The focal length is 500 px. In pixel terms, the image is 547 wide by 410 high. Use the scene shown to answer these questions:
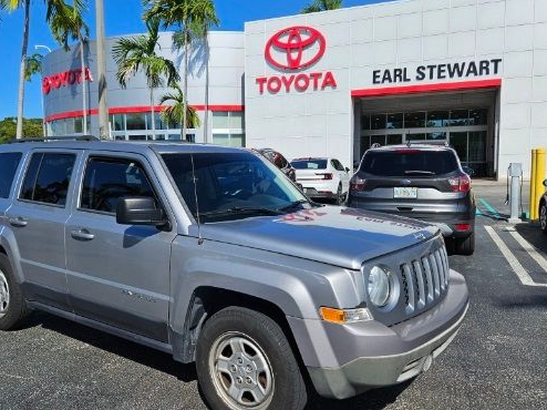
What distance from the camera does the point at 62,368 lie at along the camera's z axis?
3.90 meters

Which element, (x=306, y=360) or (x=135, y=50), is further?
(x=135, y=50)

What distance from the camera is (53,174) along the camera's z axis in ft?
13.8

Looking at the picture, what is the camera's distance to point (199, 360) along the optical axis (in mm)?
3168

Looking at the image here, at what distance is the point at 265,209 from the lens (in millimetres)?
3699

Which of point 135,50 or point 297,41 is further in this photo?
point 297,41

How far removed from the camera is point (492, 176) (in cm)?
2678

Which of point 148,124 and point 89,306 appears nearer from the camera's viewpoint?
point 89,306

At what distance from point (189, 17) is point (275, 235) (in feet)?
58.5

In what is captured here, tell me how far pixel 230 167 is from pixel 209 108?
88.6 feet

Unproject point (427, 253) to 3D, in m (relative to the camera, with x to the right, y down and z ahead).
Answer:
(1.00, 0.31, 3.28)

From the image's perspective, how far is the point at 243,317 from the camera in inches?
115

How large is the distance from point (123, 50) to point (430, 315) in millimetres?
19276

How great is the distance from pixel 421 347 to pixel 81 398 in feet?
7.60

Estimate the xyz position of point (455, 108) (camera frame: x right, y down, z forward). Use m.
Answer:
(10.36, -5.53, 28.62)

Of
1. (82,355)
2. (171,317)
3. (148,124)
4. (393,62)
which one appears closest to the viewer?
(171,317)

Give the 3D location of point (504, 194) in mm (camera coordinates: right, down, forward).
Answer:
(8391, -390, 18426)

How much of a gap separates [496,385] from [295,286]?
195 centimetres

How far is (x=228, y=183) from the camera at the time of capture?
3.84 metres

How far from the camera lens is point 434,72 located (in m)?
24.4

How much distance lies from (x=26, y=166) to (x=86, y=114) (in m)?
30.6

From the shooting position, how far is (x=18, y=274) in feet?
14.2

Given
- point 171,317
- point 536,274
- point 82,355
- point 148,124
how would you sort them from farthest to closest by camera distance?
1. point 148,124
2. point 536,274
3. point 82,355
4. point 171,317
